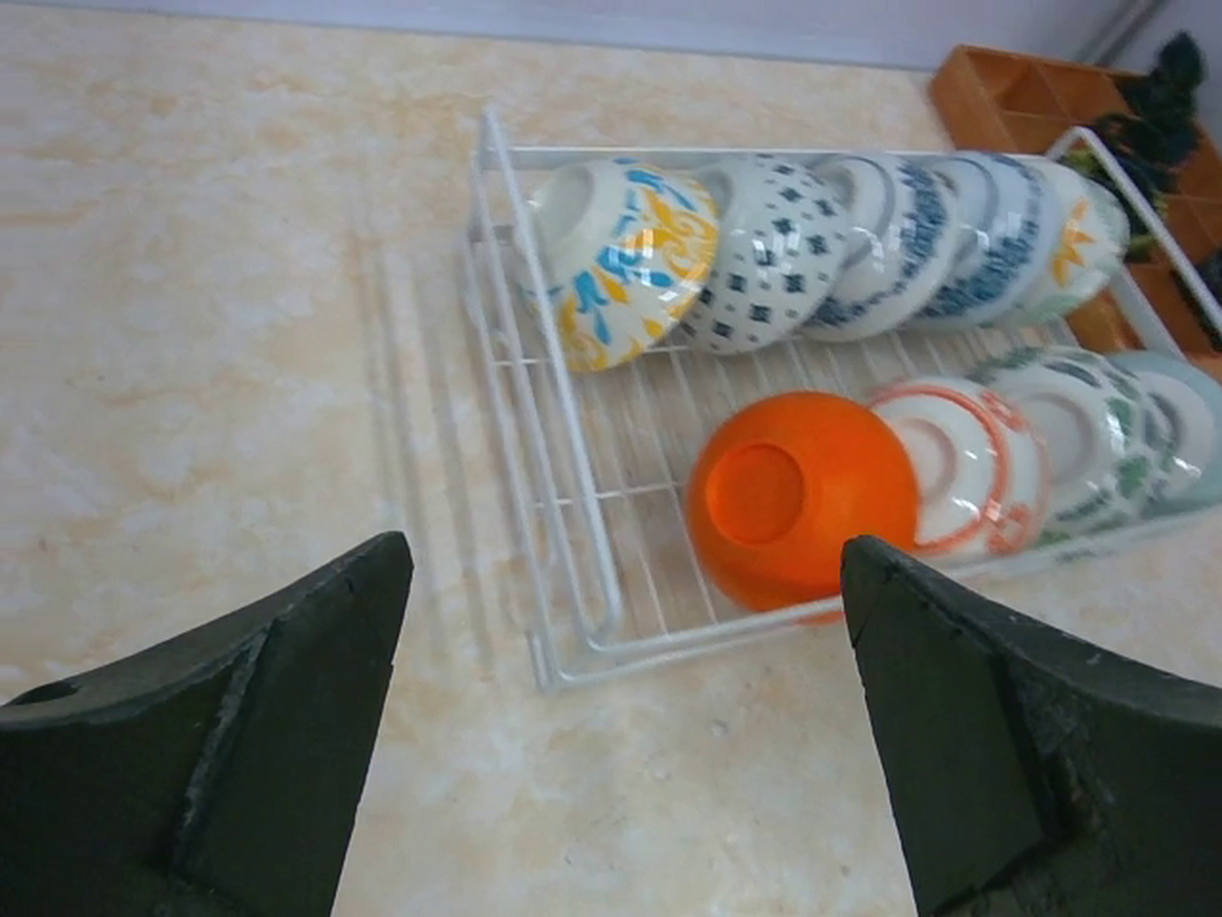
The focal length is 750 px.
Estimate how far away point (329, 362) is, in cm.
42.2
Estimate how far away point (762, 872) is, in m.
0.36
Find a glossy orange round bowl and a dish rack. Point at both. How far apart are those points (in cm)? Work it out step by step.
Glossy orange round bowl: at (804, 472), depth ≈ 30.9 cm
Dish rack: at (600, 444), depth ≈ 44.2 cm
Difference across the image ≈ 8.9 cm
Depth difference = 44.2 − 30.9 = 13.3 cm
Distance = √(difference across the image² + depth difference²) = √(8.9² + 13.3²) = 16.0 cm
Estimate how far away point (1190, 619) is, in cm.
49.5
